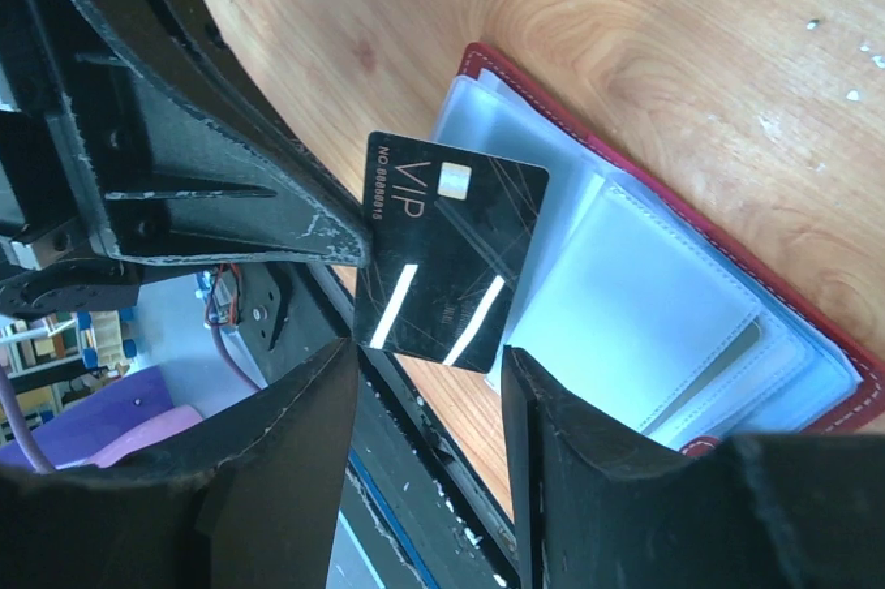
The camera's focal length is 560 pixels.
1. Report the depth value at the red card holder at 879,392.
12.8 cm.
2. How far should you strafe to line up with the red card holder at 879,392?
Right by 10.5 cm.
